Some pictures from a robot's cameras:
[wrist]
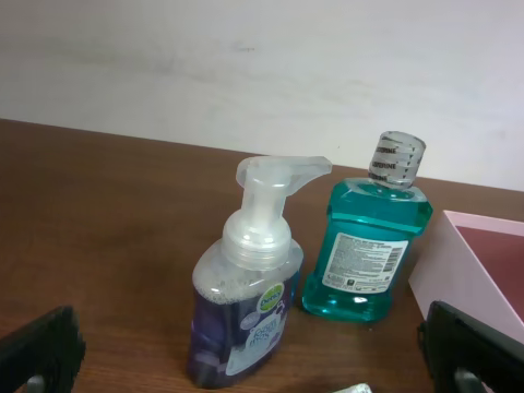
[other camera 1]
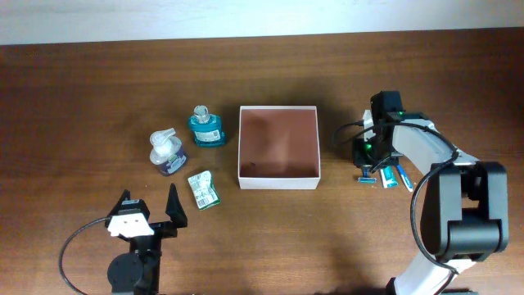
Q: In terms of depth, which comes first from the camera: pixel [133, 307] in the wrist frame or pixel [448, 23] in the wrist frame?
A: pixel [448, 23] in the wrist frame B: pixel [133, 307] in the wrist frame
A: B
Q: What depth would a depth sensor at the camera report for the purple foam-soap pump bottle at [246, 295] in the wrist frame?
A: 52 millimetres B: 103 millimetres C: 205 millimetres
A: C
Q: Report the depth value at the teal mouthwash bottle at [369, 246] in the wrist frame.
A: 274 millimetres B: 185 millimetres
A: A
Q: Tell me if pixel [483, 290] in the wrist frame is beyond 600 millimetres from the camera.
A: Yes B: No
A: B
